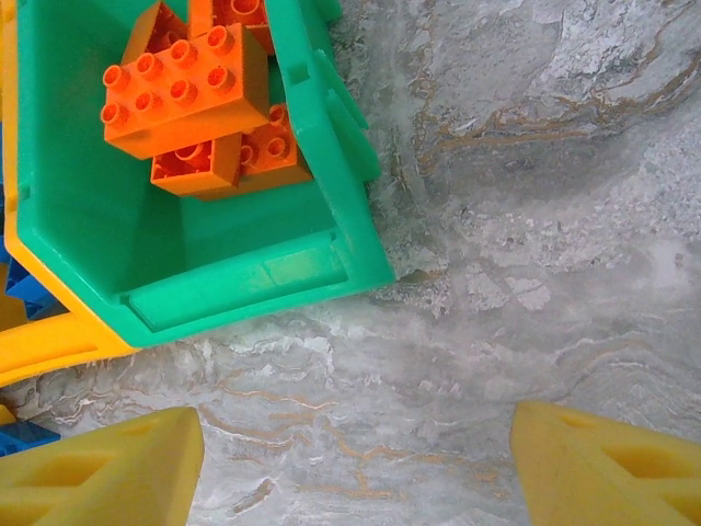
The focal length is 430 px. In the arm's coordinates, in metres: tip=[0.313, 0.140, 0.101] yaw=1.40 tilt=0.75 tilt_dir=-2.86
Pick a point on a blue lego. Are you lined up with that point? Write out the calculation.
Blue lego: pixel (20, 437)
Spot straight below the gripper: (437, 393)
Gap right in the picture ~ -0.218 m
Gap up in the picture ~ -0.023 m
Picture right, in the arm's axes = (cos(yaw), sin(yaw)) = (cos(1.40), sin(1.40)) = (0.170, 0.985)
Picture up, in the arm's axes = (-sin(yaw), cos(yaw)) = (-0.985, 0.170)
Move = gap right * picture right + gap up * picture up = -0.218 * (0.170, 0.985) + (-0.023) * (-0.985, 0.170) = (-0.014, -0.219) m
Target = tip + move = (0.313, 0.140) + (-0.014, -0.219) = (0.299, -0.079) m
Distance to move = sqrt((-0.014)**2 + (-0.219)**2) = 0.219 m
Lined up (within 0.02 m)? 0.219 >= 0.02, so no
